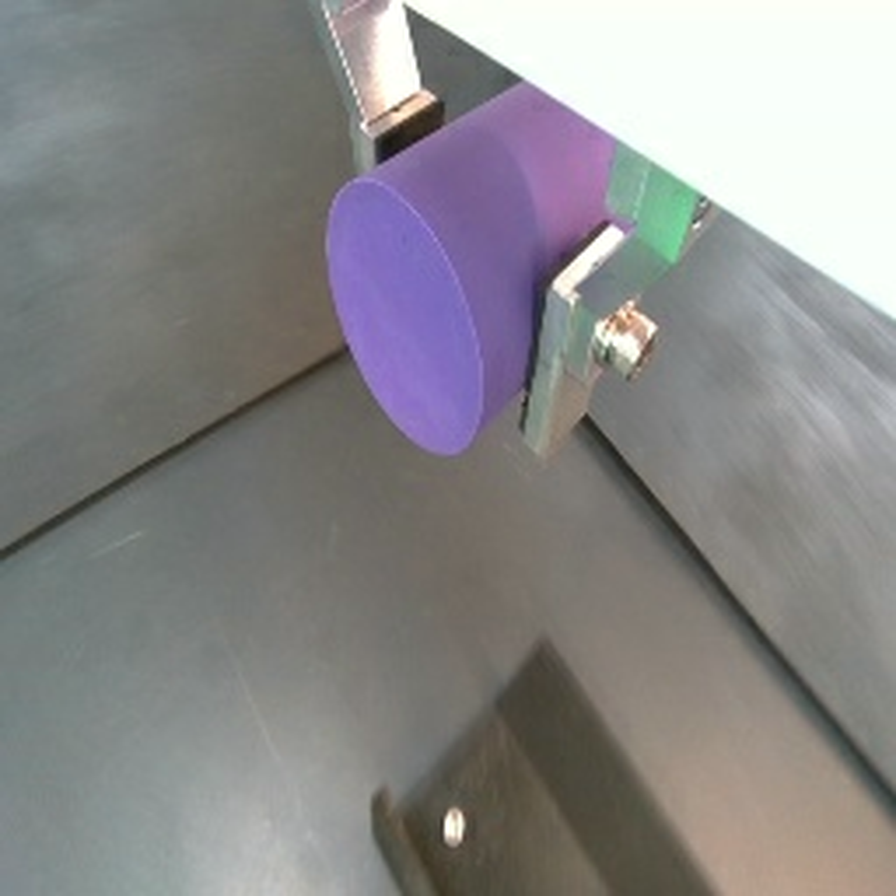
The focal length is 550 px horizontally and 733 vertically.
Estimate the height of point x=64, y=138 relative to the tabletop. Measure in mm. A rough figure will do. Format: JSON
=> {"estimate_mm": 112}
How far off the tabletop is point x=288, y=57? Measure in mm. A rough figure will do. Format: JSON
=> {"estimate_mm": 114}
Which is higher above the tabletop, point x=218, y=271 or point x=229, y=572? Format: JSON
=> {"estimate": "point x=218, y=271"}
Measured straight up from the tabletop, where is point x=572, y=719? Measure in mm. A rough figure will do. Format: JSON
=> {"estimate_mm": 31}
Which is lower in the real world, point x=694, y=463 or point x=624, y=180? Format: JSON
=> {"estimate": "point x=694, y=463"}
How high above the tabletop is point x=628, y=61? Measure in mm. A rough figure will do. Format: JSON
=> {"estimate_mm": 262}
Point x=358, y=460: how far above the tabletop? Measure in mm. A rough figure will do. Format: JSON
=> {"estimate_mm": 0}
